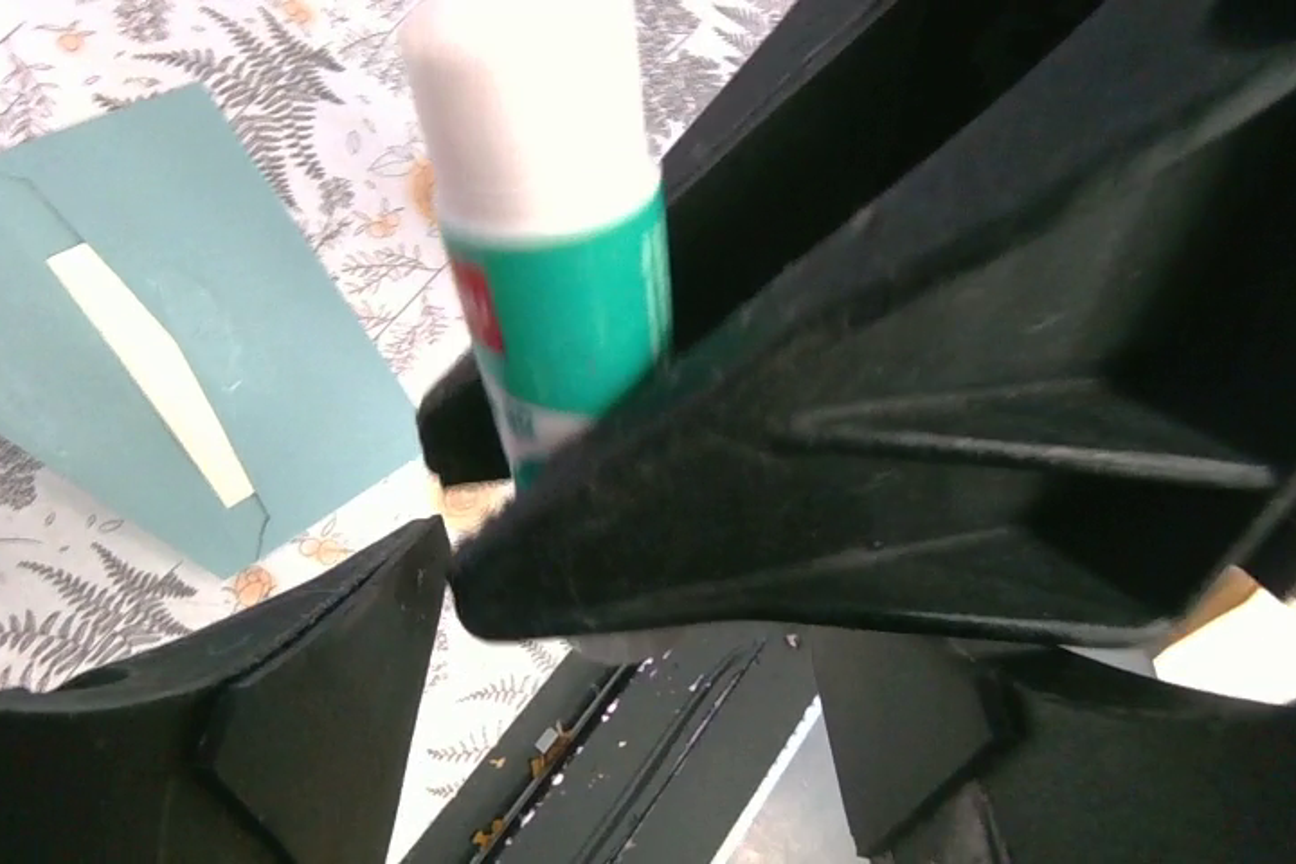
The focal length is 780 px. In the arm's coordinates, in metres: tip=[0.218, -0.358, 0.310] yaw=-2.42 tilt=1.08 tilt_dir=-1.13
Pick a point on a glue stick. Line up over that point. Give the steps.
Glue stick: at (521, 63)
Spot straight below the gripper: (617, 537)
Gap right in the picture: about -0.052 m
Gap up in the picture: about 0.031 m
Picture right, in the arm's axes = (cos(yaw), sin(yaw)) = (cos(-2.42), sin(-2.42)) = (-0.751, -0.661)
Picture up, in the arm's axes = (-sin(yaw), cos(yaw)) = (0.661, -0.751)
Move = gap right * picture right + gap up * picture up = -0.052 * (-0.751, -0.661) + 0.031 * (0.661, -0.751) = (0.060, 0.011) m
New position = tip + move = (0.218, -0.358) + (0.060, 0.011) = (0.278, -0.347) m
Length of the move = sqrt(0.060^2 + 0.011^2) = 0.061 m
Lined up to begin with (within 0.02 m)? 0.061 >= 0.02, so no
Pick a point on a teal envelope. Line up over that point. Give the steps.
Teal envelope: at (139, 184)
Spot straight below the gripper: (617, 537)
Gap right in the picture: about -0.119 m
Gap up in the picture: about 0.174 m
Picture right, in the arm's axes = (cos(yaw), sin(yaw)) = (cos(-2.42), sin(-2.42)) = (-0.751, -0.661)
Picture up, in the arm's axes = (-sin(yaw), cos(yaw)) = (0.661, -0.751)
Move = gap right * picture right + gap up * picture up = -0.119 * (-0.751, -0.661) + 0.174 * (0.661, -0.751) = (0.204, -0.052) m
New position = tip + move = (0.218, -0.358) + (0.204, -0.052) = (0.422, -0.410) m
Length of the move = sqrt(0.204^2 + (-0.052)^2) = 0.211 m
Lined up to begin with (within 0.02 m)? 0.211 >= 0.02, so no
